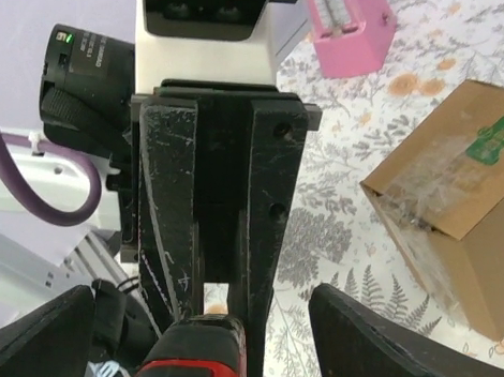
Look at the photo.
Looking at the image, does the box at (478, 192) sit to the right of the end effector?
yes

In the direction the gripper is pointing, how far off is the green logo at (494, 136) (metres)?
0.175 metres forward.

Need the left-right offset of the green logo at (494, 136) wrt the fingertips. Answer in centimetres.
Probably 20.1 centimetres to the right.

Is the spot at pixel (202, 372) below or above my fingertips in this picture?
In the picture, the spot at pixel (202, 372) is below the fingertips.

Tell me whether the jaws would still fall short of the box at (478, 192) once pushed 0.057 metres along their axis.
yes

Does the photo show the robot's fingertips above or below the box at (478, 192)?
The robot's fingertips appear below the box at (478, 192) in the photo.

